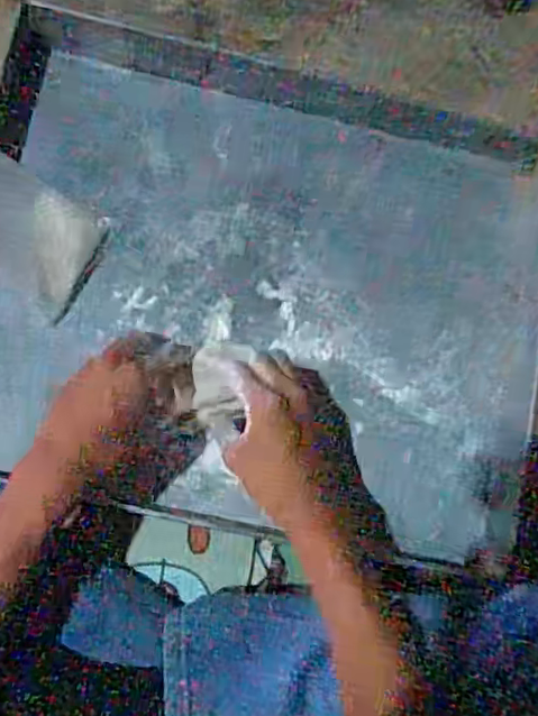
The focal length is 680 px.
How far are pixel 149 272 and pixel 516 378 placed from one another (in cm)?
34.5

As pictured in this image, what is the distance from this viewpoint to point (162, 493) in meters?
0.562

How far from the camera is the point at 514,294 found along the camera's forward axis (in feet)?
2.153

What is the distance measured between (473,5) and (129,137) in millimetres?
314

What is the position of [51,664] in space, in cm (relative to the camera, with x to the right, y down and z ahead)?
(-15.3, 21.6, 44.1)

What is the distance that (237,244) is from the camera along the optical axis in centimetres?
64.8

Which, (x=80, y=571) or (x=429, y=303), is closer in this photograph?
(x=80, y=571)

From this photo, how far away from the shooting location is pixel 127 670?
0.452 metres

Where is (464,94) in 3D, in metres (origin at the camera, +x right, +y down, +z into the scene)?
(0.168, -0.228, 0.659)

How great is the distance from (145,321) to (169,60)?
0.803ft

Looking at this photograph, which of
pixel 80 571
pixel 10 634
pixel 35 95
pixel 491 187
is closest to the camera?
pixel 10 634

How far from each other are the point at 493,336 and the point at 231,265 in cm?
24.8

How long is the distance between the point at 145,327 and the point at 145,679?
302 mm

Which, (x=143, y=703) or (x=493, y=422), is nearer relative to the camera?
(x=143, y=703)

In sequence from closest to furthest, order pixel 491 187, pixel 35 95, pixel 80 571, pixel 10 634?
1. pixel 10 634
2. pixel 80 571
3. pixel 35 95
4. pixel 491 187

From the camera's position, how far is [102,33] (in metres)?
0.634

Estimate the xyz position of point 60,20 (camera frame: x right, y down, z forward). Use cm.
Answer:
(-18.7, -29.4, 61.6)

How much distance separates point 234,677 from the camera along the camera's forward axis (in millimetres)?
458

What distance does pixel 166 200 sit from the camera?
63.4 centimetres

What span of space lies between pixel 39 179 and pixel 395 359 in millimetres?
359

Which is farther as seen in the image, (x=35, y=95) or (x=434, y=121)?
(x=434, y=121)

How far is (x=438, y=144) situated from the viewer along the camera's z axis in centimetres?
66.6

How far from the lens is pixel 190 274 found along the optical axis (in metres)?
0.632
